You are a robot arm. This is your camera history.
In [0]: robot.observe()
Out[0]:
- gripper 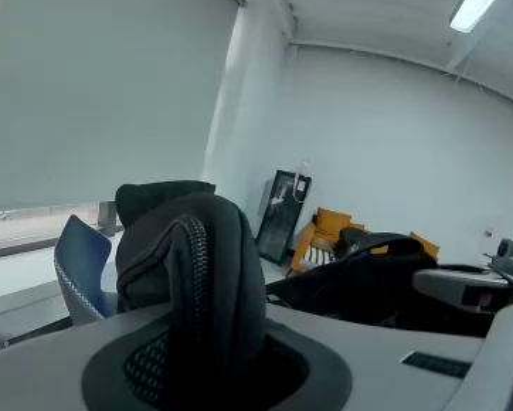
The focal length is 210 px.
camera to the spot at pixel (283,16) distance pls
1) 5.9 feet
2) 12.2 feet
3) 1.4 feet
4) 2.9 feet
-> 1)
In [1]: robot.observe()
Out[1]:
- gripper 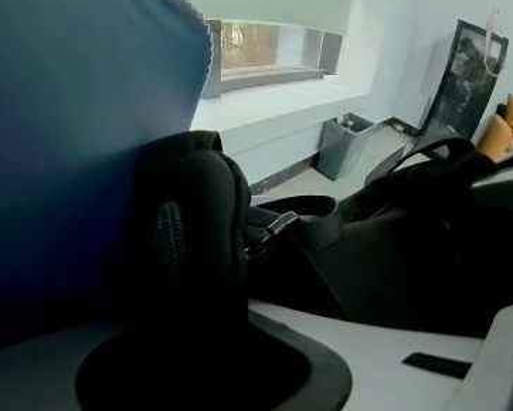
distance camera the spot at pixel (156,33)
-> 0.5 feet
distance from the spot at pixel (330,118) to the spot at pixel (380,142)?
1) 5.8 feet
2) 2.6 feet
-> 2)
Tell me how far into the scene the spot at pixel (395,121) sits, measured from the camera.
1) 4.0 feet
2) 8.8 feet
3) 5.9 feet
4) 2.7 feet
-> 3)
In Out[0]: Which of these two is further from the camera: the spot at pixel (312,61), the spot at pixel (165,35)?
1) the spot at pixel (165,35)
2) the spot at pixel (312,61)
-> 2)
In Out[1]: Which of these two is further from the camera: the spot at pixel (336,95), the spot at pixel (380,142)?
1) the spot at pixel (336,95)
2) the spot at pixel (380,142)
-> 2)
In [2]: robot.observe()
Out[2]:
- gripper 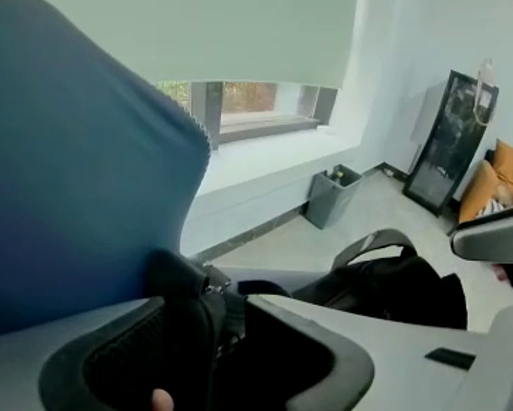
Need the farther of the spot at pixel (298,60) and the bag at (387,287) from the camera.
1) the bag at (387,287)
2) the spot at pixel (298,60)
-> 2)
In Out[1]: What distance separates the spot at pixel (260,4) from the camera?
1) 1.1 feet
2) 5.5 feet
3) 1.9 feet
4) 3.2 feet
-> 3)
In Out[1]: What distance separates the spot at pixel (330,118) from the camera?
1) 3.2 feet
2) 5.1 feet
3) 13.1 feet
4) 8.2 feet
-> 1)
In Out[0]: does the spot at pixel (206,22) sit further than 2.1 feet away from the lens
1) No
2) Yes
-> 2)
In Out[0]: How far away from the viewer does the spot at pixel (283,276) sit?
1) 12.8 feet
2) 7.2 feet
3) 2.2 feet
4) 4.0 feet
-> 2)
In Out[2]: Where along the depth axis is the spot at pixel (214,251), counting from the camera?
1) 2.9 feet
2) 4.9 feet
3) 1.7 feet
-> 1)
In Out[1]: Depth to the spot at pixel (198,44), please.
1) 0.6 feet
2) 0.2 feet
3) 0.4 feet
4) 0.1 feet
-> 1)
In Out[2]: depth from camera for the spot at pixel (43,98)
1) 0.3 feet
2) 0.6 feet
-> 1)
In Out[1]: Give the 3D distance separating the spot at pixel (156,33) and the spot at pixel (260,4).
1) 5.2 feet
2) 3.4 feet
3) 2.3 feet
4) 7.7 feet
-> 3)
